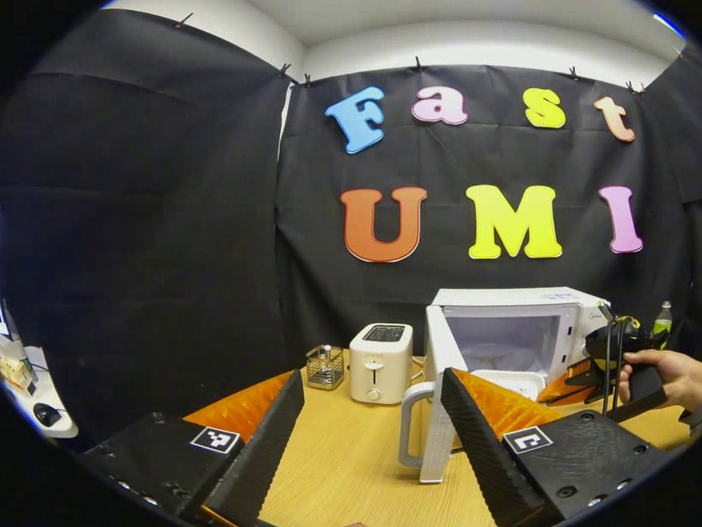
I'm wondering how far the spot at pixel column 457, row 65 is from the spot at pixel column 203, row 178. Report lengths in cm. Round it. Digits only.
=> 116
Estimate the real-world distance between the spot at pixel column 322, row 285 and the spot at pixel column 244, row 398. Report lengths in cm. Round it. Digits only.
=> 89
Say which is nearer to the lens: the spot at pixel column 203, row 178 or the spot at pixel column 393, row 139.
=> spot at pixel column 203, row 178
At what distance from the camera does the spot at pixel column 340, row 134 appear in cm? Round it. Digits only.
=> 100
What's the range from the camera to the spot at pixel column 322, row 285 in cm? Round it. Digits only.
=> 100
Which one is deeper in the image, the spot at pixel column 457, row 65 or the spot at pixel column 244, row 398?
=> spot at pixel column 457, row 65
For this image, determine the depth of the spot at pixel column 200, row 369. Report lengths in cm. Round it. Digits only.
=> 75
